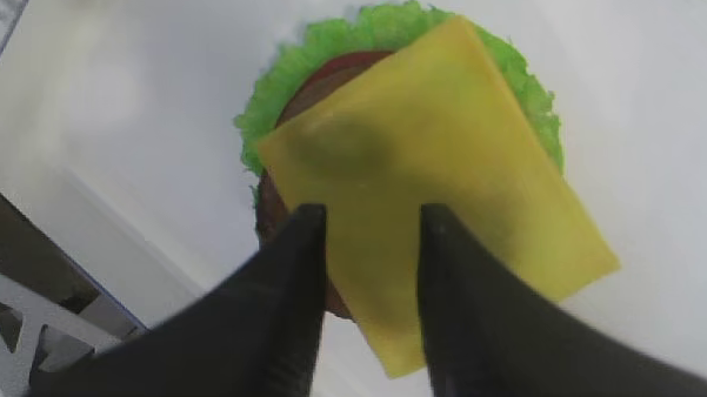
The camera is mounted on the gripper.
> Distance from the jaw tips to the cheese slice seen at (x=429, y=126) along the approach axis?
Something like 0.061 meters.
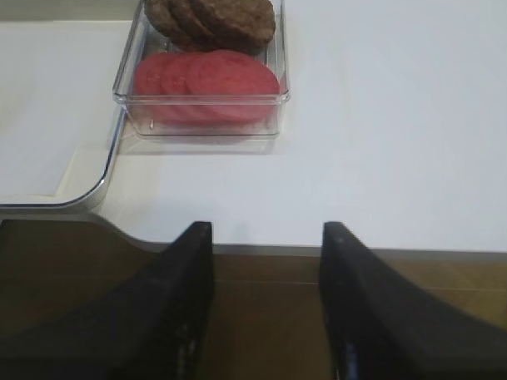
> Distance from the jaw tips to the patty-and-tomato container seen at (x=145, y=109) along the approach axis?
Something like 0.210 meters.
